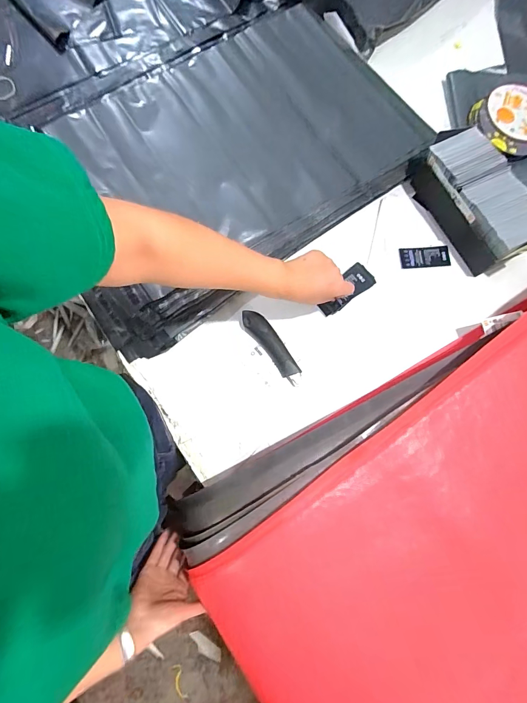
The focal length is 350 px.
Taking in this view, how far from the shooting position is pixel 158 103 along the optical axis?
0.645 meters

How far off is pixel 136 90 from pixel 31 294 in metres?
0.614

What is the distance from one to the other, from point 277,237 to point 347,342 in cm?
21.4

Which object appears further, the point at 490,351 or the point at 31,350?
the point at 490,351

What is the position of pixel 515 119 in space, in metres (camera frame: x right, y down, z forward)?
(0.469, -0.431, 0.654)

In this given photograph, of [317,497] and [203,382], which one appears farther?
[203,382]

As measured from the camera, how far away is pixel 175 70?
0.663 meters

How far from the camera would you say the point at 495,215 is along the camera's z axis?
21.79 inches

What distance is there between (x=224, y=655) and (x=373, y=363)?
1131 mm

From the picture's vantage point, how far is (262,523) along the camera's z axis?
1.435ft

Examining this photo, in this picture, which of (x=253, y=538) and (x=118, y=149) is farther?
(x=118, y=149)

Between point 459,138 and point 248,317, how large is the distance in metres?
0.458

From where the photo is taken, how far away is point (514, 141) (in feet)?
2.133

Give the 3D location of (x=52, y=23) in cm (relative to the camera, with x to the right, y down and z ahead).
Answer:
(-42.2, -65.6, 70.3)

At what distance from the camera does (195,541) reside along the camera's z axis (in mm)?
473

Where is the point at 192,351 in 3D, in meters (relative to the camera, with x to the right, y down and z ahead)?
(-0.118, 0.001, 0.579)

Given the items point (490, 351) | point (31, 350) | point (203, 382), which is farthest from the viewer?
point (203, 382)

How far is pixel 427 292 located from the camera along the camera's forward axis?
61.2cm

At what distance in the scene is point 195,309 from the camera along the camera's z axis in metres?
0.573

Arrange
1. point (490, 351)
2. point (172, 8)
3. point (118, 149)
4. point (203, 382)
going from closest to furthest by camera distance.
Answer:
point (490, 351)
point (203, 382)
point (118, 149)
point (172, 8)

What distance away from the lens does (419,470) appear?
45.6 cm

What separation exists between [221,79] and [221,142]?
14.6cm

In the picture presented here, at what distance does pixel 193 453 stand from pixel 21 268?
0.386m
